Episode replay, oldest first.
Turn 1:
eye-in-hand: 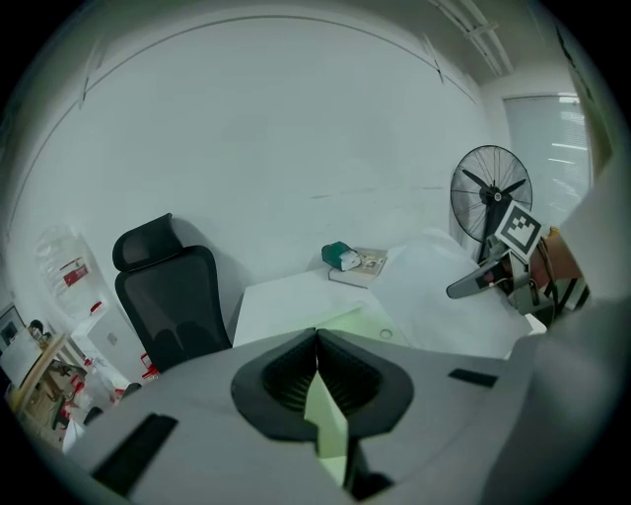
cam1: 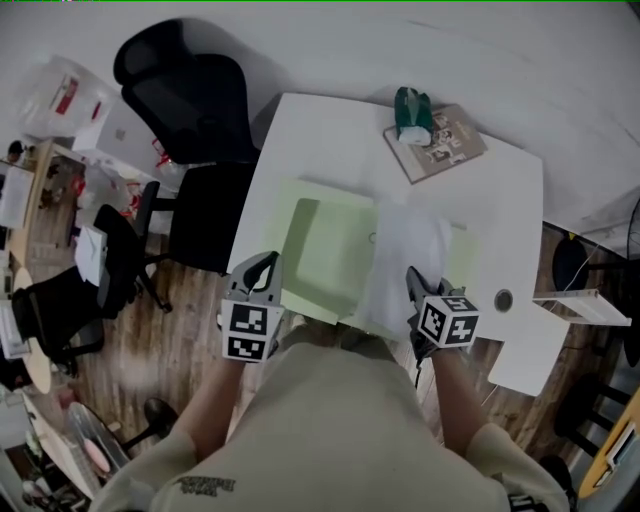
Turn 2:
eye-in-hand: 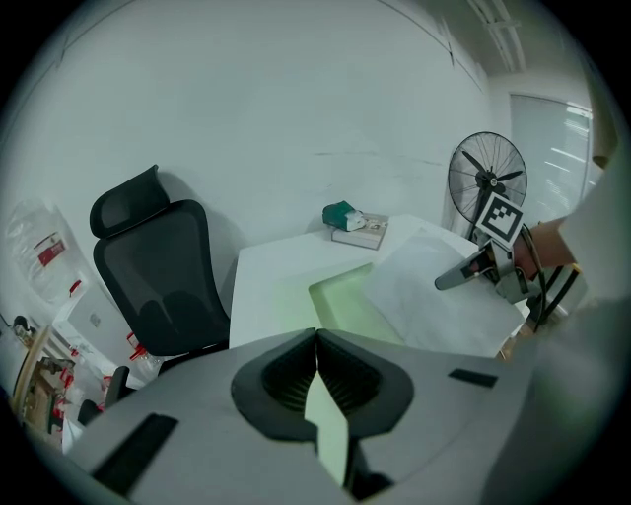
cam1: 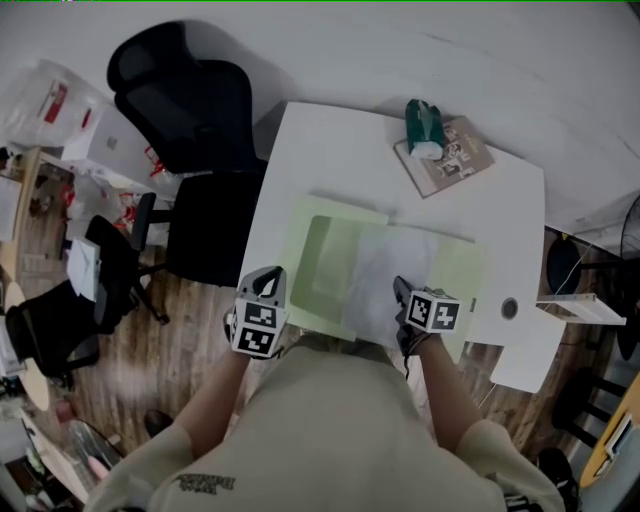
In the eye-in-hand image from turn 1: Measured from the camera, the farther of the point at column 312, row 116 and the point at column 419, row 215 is the point at column 419, row 215.
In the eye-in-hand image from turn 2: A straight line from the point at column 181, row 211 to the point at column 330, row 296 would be 52.9 cm long.
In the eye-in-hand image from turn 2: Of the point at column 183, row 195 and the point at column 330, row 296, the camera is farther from the point at column 183, row 195.
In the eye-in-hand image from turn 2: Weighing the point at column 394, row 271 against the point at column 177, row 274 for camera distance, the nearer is the point at column 394, row 271.
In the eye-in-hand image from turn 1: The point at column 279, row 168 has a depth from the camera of 55.0 cm.
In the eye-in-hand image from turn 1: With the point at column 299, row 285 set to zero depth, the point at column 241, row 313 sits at -11.7 cm.
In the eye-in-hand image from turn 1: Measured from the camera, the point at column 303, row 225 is 65.5 cm away.
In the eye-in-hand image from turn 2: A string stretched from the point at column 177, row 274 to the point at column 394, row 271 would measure 67.3 cm.
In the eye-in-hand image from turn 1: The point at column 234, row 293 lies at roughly 66.1 cm from the camera.
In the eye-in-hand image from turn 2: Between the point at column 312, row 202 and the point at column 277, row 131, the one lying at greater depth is the point at column 312, row 202.
